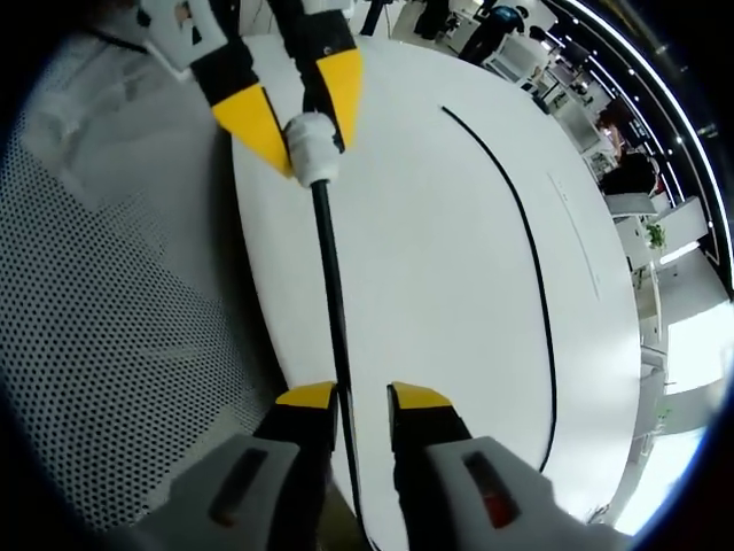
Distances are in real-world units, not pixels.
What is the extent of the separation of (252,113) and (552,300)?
1.240ft

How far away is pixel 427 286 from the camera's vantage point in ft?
0.702

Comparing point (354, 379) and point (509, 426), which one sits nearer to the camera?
point (354, 379)

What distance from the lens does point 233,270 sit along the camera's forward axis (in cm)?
17.4

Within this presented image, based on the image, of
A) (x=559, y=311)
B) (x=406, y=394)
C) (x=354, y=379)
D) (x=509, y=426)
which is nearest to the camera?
(x=406, y=394)

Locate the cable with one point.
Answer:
(330, 287)

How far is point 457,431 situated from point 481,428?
18.0 cm

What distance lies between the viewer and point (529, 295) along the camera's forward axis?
25.5 cm

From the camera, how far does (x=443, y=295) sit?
21.6 cm

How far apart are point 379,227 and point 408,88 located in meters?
0.289

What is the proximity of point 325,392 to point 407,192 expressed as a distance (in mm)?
208

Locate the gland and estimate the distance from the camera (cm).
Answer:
(313, 156), 8.1 cm

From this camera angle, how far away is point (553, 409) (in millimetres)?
226

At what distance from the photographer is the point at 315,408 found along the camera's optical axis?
0.079 m

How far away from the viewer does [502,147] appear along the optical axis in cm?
33.9

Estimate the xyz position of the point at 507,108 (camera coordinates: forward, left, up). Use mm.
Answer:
(428, -360, 438)

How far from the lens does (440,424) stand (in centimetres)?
7.2

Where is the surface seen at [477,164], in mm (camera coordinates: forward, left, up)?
(292, -157, 163)

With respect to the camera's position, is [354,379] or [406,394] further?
[354,379]
